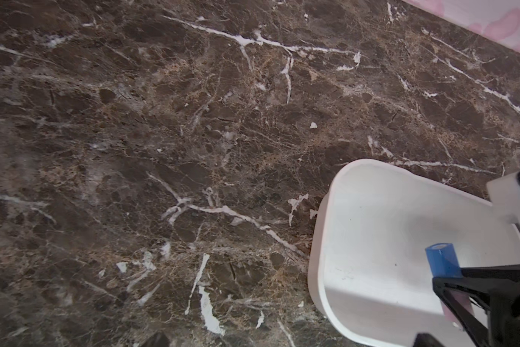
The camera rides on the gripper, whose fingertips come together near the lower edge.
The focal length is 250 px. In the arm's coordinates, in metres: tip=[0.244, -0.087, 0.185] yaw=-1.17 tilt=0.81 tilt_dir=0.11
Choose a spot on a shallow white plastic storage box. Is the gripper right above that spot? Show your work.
Shallow white plastic storage box: pixel (368, 219)
Spot straight below the gripper: (240, 308)
Offset right in the image ≈ 0.152 m
Offset up in the image ≈ 0.095 m
Image right, in the arm's axes = (cos(yaw), sin(yaw)) = (cos(-1.17), sin(-1.17)) = (0.390, -0.921)
Image up, in the arm's axes = (-sin(yaw), cos(yaw)) = (0.921, 0.390)
Move = offset right · image right + offset up · image up = 0.152 · (0.390, -0.921) + 0.095 · (0.921, 0.390) = (0.147, -0.103) m
Target = tip + move = (0.244, -0.087) + (0.147, -0.103) = (0.391, -0.190) m
Distance to move = √(0.147² + (-0.103)²) = 0.179 m
Lined up (within 0.02 m)? 0.179 ≥ 0.02, so no
